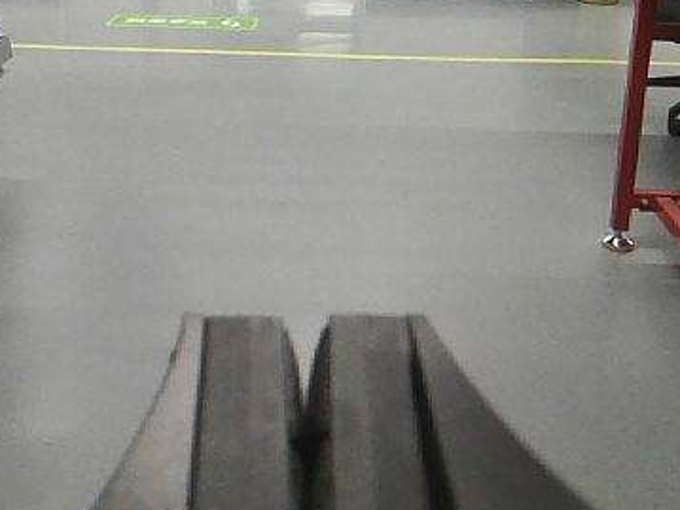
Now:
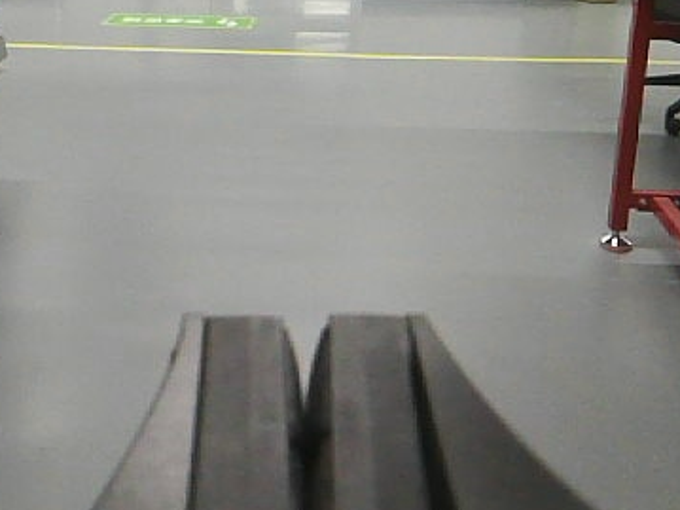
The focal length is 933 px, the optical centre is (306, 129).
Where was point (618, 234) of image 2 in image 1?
[620, 233]
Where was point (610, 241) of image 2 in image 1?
[612, 241]
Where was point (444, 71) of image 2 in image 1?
[446, 71]
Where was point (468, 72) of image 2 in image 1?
[471, 73]
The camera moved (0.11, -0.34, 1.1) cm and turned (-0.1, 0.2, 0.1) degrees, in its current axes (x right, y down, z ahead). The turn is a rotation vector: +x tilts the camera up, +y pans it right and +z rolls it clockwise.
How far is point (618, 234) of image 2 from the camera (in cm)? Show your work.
In image 1: (620, 233)
Lens distortion: small
With the camera's turn undone = (620, 233) rotated by (0.1, -0.2, -0.1) degrees = (616, 231)
Disparity in y = 231 − 234 = -3 px, too small to triangulate
Depth by eye ≈ 232.8 cm
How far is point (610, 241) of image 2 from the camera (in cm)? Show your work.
In image 1: (612, 241)
Lens distortion: small
With the camera's turn undone = (612, 241) rotated by (0.1, -0.2, -0.1) degrees = (609, 239)
Disparity in y = 239 − 241 = -2 px, too small to triangulate
Depth by eye ≈ 232.1 cm
